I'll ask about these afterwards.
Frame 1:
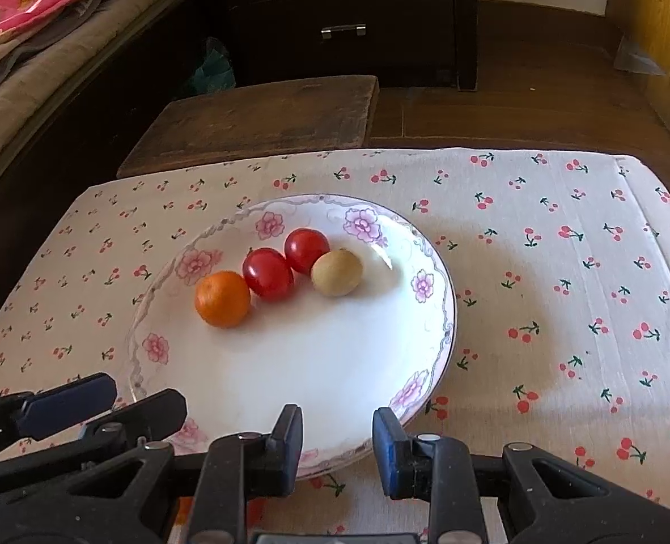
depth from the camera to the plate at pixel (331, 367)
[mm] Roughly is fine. approx. 228 millimetres
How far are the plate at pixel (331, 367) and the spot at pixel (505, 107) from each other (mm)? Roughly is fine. approx. 804 millimetres
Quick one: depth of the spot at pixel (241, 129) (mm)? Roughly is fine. approx. 418 millimetres
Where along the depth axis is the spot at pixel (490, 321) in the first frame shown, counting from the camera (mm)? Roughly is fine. approx. 234 millimetres
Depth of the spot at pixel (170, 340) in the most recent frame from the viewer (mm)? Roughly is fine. approx. 244 millimetres
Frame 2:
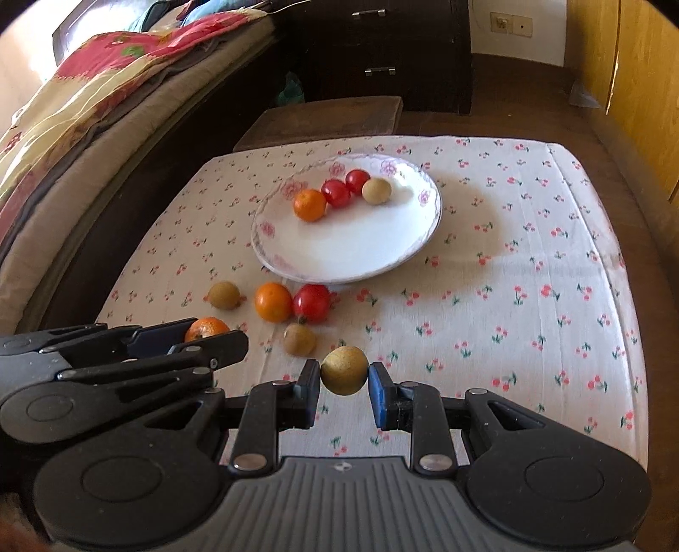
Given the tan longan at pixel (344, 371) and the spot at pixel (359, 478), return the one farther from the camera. the tan longan at pixel (344, 371)
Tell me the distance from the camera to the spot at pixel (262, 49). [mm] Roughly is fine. approx. 675 millimetres
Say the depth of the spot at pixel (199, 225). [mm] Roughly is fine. approx. 378 millimetres
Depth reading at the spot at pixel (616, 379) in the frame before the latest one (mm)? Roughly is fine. approx. 191 millimetres
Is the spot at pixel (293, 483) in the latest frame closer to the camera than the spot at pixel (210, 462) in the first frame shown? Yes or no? yes
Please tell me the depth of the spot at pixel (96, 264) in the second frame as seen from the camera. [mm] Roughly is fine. approx. 346 millimetres
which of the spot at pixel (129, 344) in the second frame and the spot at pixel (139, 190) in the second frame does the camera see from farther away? the spot at pixel (139, 190) in the second frame
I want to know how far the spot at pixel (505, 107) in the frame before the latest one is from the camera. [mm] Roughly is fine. approx. 812 millimetres
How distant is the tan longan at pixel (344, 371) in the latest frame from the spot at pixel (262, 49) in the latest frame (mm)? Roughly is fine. approx. 936 millimetres
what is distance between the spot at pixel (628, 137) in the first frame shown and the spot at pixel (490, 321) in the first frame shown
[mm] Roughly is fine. approx. 802 millimetres
